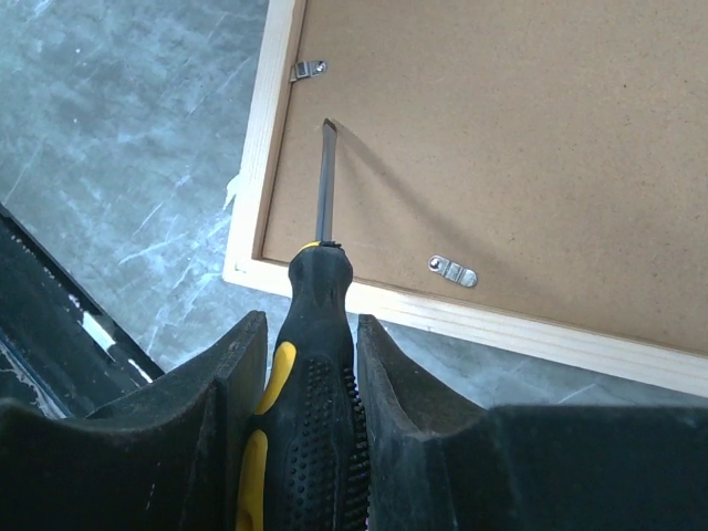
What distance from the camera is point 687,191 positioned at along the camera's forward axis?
0.202 metres

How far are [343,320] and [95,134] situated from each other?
24.3 cm

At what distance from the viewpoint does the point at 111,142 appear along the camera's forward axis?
11.31 inches

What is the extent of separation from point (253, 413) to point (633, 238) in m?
0.178

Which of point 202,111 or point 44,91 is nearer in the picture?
point 202,111

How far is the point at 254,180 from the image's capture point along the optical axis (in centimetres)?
25.1

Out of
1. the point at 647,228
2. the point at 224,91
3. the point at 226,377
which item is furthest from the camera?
the point at 224,91

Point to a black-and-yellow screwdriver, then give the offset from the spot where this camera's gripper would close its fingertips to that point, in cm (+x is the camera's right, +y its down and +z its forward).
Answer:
(324, 387), offset (0.6, 1.1, -3.6)

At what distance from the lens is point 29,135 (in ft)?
1.009

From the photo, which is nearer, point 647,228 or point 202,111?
point 647,228

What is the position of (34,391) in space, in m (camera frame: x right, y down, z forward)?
(-0.210, 0.083, 0.303)

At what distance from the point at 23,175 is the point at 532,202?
317 mm

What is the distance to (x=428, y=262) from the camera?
23.0cm

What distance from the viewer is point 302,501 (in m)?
0.093

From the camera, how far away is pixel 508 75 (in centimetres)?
21.7

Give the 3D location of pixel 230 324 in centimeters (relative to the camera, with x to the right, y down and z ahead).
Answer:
(-6.9, 3.3, 26.5)

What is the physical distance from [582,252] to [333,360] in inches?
5.61

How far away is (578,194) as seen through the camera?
0.693 ft
